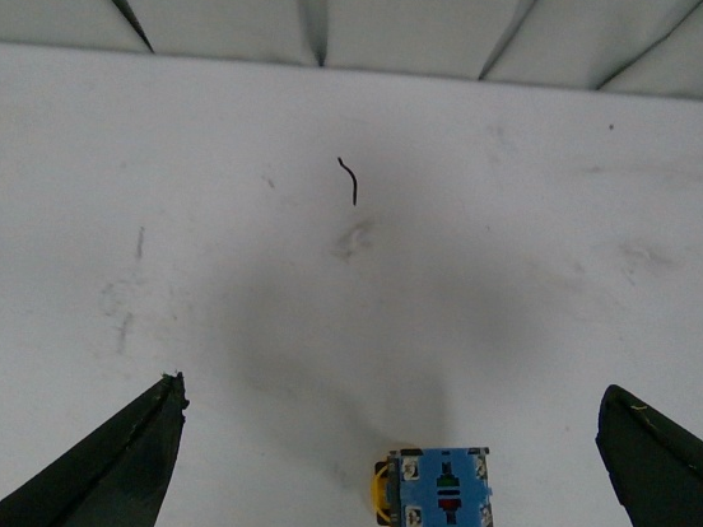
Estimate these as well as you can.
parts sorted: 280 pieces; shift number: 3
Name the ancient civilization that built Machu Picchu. Machu Picchu was built by the Inca.
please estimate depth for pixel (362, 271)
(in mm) Approximately 284 millimetres
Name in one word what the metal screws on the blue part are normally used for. Fastening
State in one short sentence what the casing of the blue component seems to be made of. It seems to be made of plastic.
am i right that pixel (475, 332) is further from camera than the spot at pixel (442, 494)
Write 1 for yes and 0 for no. 1
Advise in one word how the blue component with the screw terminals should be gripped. Gently
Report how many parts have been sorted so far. 280 pieces
